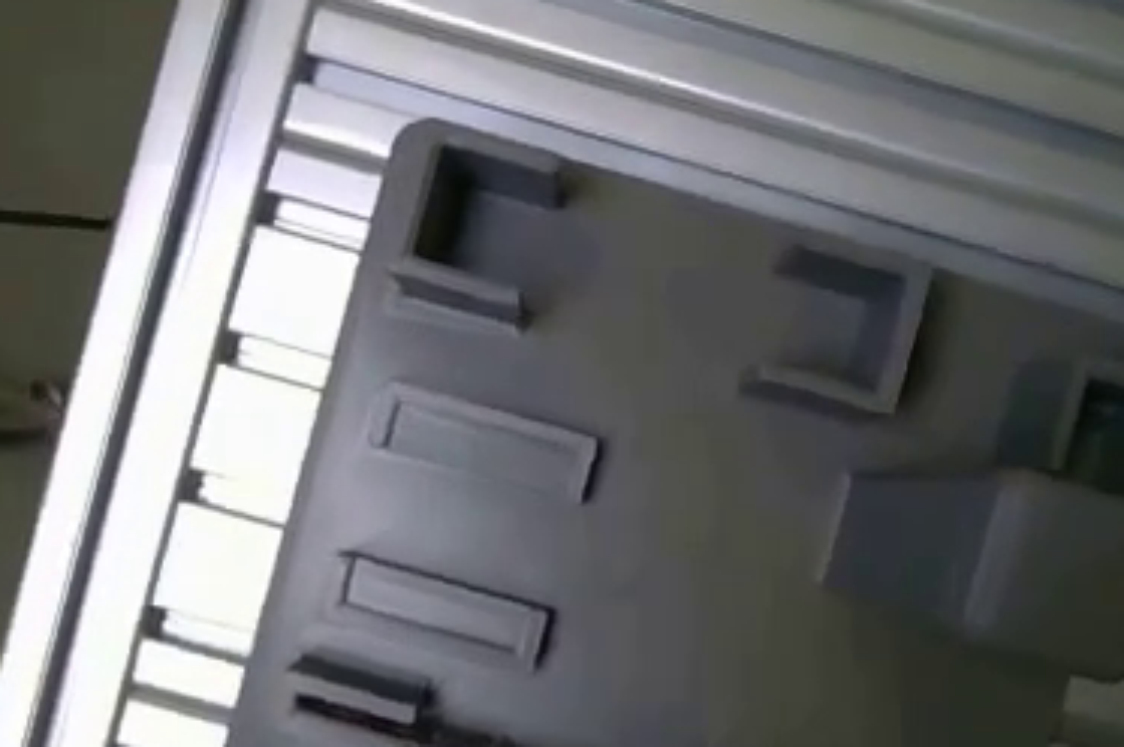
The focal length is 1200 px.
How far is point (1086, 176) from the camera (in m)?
0.327
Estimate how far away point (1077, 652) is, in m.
0.186
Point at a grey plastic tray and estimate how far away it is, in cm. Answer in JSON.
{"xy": [552, 631], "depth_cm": 32.1}
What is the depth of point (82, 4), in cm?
112.7
